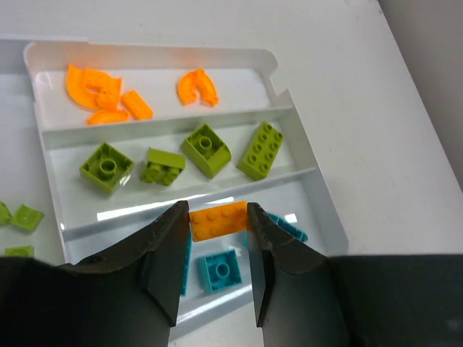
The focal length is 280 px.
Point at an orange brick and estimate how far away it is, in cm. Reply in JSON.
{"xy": [226, 220], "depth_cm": 15.0}
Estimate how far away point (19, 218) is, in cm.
21.3
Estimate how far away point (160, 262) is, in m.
0.08
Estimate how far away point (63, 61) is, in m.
0.26
